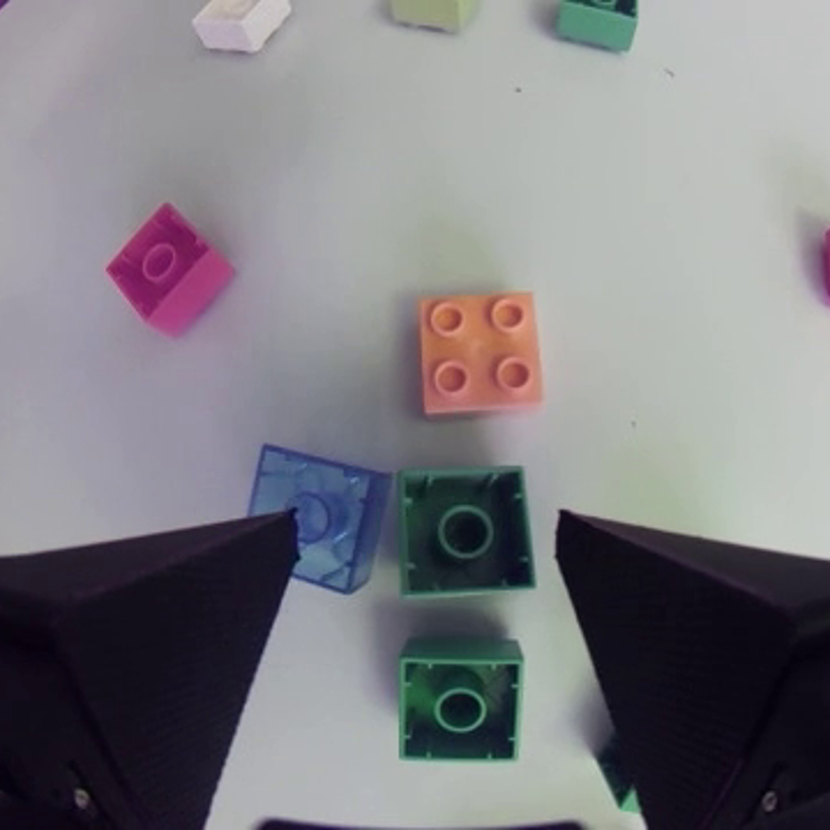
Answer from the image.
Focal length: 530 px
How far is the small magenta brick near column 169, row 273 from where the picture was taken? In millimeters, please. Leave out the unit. 144
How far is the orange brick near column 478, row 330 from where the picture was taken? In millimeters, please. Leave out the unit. 137
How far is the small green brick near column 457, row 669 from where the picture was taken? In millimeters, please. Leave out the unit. 123
